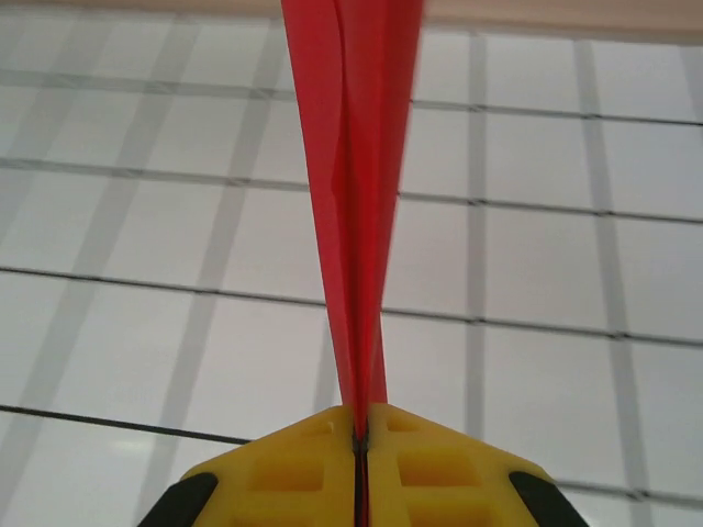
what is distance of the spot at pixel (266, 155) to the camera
~38 centimetres
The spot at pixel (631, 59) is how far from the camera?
~41 centimetres
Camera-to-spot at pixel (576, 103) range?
~39 centimetres
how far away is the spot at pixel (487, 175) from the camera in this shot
~36 centimetres
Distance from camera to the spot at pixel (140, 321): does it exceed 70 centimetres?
No
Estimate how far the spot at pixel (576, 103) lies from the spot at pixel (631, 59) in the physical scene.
~8 centimetres
